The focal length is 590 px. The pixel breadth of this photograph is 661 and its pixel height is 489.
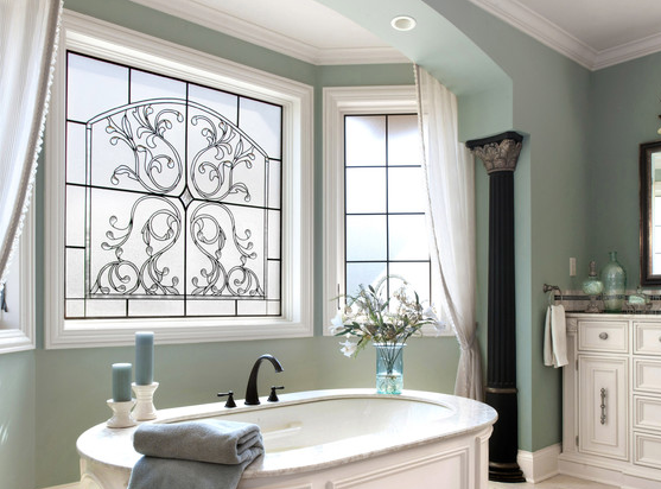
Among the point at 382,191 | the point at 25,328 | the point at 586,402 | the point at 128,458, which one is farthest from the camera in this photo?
the point at 382,191

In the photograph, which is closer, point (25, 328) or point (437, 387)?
point (25, 328)

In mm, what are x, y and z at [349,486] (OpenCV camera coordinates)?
(67, 837, 1979)

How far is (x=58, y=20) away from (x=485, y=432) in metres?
2.36

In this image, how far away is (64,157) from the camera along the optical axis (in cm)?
313

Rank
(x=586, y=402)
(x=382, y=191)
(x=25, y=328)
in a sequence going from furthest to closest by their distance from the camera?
(x=382, y=191), (x=586, y=402), (x=25, y=328)

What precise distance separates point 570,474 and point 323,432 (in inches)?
66.0

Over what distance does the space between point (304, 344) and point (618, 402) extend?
1962 mm

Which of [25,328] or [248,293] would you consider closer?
[25,328]

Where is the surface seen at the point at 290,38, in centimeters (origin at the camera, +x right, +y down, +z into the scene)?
(-23, -127, 394)

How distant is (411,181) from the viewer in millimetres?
4092

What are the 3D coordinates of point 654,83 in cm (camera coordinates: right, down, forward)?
(209, -103, 377)

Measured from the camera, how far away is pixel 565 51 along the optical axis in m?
3.91

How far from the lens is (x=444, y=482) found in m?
2.30

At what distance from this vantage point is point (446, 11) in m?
3.16

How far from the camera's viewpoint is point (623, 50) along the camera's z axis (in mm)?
3905

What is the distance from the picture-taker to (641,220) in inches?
144

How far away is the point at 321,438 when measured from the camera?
3.02 metres

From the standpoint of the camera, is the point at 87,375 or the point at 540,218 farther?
the point at 540,218

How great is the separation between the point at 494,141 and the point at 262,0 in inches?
60.8

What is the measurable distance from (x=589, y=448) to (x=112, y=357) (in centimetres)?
280

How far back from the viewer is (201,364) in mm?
3374

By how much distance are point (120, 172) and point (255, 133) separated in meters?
0.91
